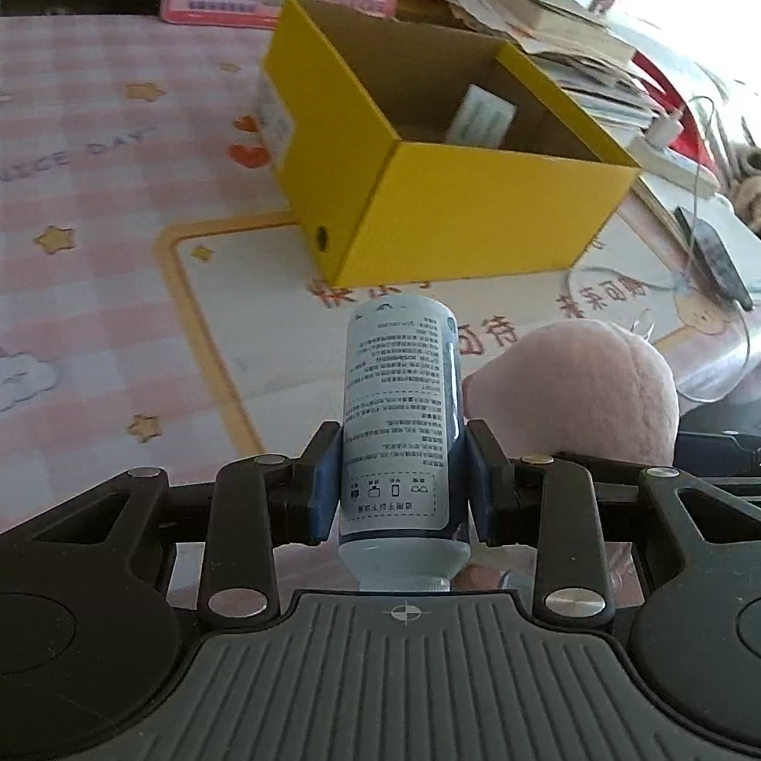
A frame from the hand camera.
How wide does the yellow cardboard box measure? 30.0 cm
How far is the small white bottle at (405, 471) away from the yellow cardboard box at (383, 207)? 23.0 cm
